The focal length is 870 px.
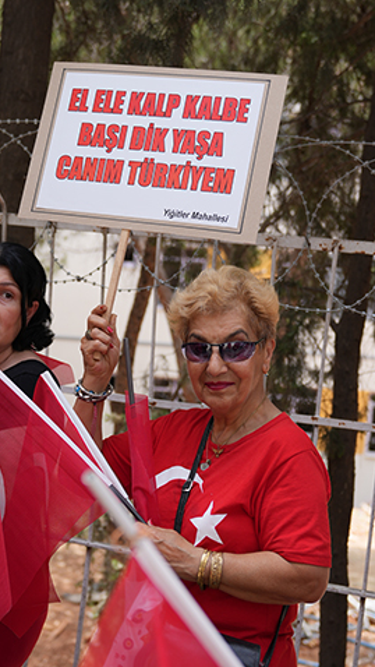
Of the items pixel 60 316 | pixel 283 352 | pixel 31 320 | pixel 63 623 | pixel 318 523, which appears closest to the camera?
pixel 318 523

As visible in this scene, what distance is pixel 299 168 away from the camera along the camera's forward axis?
6.52m

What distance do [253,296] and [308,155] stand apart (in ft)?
14.4

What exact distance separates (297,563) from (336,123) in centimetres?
510

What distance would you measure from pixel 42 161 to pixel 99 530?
5.00 meters

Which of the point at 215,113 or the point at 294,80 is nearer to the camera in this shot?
the point at 215,113

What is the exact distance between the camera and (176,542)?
215 cm

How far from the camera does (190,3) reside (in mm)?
5344

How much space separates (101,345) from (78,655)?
1.79 meters

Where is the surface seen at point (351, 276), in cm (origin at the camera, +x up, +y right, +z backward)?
(37, 108, -576)

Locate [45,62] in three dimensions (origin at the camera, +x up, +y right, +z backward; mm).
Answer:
(1580, -830, -5057)

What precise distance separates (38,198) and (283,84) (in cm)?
92

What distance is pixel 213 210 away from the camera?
2.84 metres

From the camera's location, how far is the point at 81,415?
2.62 m

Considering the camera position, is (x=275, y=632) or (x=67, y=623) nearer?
(x=275, y=632)

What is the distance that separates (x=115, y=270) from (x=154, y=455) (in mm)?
582

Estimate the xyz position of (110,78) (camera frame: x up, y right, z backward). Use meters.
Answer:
(0.90, -0.27, -3.07)

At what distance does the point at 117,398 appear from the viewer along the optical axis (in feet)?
11.7

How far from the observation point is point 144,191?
2923 millimetres

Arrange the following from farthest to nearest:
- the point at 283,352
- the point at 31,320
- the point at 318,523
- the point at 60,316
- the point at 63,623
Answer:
1. the point at 60,316
2. the point at 63,623
3. the point at 283,352
4. the point at 31,320
5. the point at 318,523

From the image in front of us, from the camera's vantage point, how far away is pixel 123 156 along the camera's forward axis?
2.97 meters

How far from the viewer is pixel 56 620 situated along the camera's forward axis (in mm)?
9222

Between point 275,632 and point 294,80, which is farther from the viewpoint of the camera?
point 294,80
